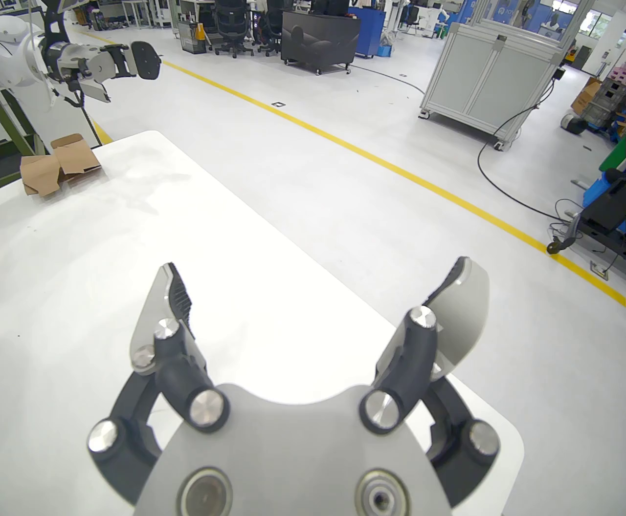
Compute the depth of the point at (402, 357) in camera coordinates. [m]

0.069 metres

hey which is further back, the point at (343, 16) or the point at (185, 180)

the point at (343, 16)

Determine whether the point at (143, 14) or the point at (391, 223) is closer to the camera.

the point at (391, 223)

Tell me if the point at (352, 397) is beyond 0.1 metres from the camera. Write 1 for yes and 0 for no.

0

